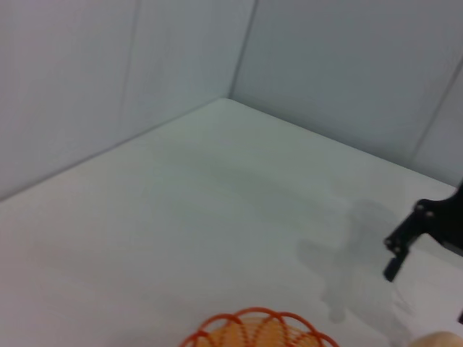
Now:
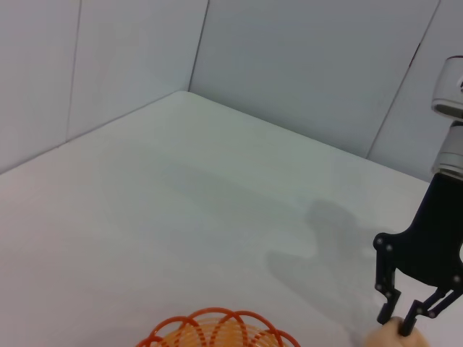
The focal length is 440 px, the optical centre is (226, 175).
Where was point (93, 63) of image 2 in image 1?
[143, 70]
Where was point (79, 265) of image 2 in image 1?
[128, 261]
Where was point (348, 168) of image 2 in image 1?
[389, 176]
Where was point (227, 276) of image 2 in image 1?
[267, 278]
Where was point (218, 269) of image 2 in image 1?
[258, 271]
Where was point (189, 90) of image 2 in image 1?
[230, 97]
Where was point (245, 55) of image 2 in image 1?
[287, 62]
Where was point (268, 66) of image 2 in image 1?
[310, 73]
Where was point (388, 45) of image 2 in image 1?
[433, 54]
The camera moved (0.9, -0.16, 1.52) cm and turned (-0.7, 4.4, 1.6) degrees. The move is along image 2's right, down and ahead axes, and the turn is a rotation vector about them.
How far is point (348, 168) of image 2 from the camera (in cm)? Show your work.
Same point in image 1: (389, 176)
Lens distortion: small
Corrected for the turn = (389, 176) rotated by (0.7, -4.4, -1.6) degrees = (351, 167)
Disparity in x = 351 - 348 = 3 px, too small to triangulate
Estimated depth ≈ 79.0 cm
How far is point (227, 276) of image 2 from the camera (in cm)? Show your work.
Same point in image 1: (267, 278)
Lens distortion: small
Corrected for the turn = (267, 278) rotated by (0.7, -4.4, -1.6) degrees = (236, 271)
Disparity in x = 236 - 227 = 9 px, too small to triangulate
Estimated depth ≈ 45.3 cm
